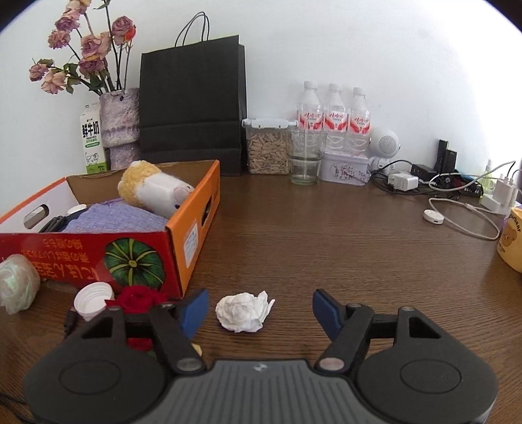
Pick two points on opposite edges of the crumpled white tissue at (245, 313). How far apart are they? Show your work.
Real size ≈ 3.0 cm
Edge pixels: (243, 292), (247, 332)
Size in pixels = √((247 - 243)² + (332 - 292)²) = 40 px
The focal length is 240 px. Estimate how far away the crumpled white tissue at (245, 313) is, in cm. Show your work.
Distance from the camera = focal length · real size / size in pixels = 240 · 3.0 / 40 = 18.0 cm
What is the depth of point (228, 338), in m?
0.17
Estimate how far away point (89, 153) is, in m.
0.54
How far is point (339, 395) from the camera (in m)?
0.04
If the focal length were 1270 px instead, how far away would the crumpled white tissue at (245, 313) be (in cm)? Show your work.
Distance from the camera = focal length · real size / size in pixels = 1270 · 3.0 / 40 = 95.2 cm
